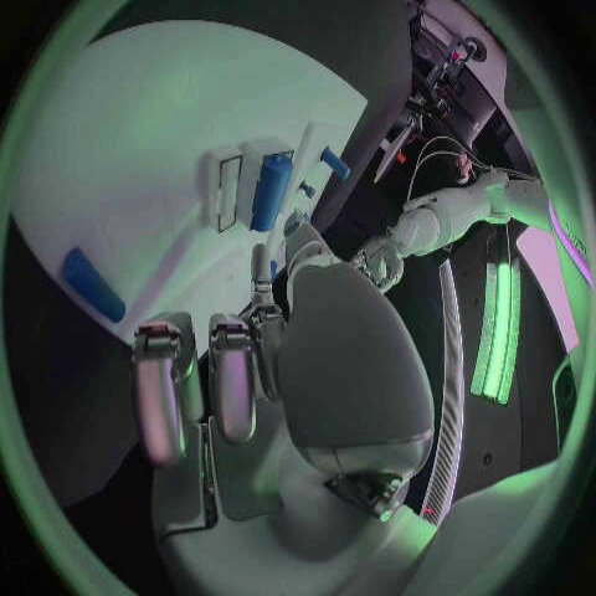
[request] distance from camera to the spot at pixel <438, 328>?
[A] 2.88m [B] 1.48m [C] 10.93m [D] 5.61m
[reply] [B]
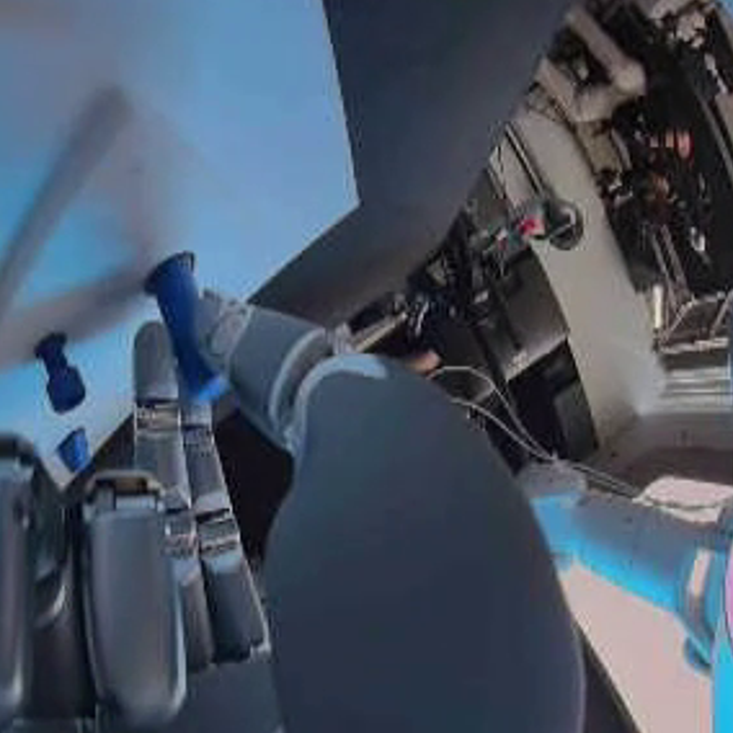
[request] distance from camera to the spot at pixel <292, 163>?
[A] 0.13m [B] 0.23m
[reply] [A]
